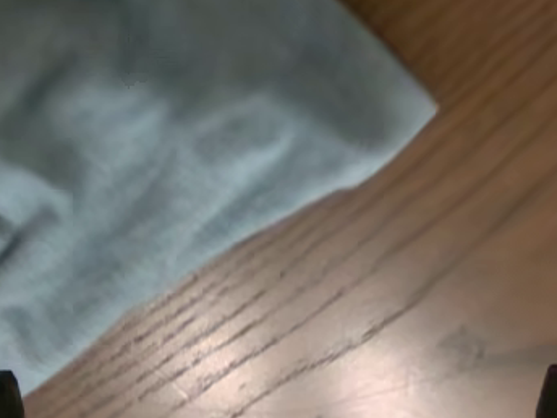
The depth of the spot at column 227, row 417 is 168 mm.
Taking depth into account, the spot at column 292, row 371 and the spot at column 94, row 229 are 75 mm apart.
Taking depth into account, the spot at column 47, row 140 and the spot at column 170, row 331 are 65 mm apart.
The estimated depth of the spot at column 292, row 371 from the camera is 166 mm.
